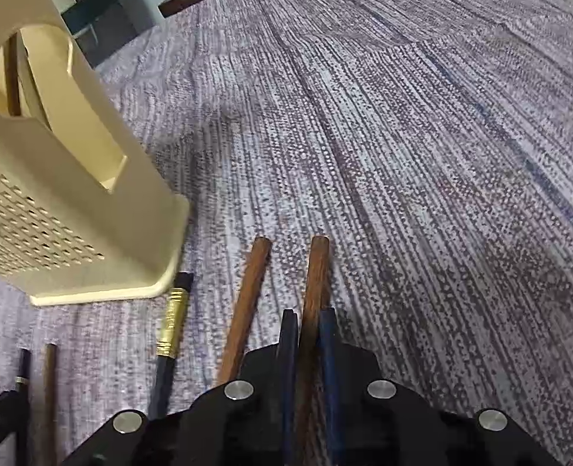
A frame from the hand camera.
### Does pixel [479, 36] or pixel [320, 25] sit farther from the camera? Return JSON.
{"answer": "pixel [320, 25]"}

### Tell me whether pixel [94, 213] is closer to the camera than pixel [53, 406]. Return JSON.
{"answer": true}

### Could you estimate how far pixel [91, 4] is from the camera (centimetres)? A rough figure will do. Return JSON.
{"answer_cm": 55}

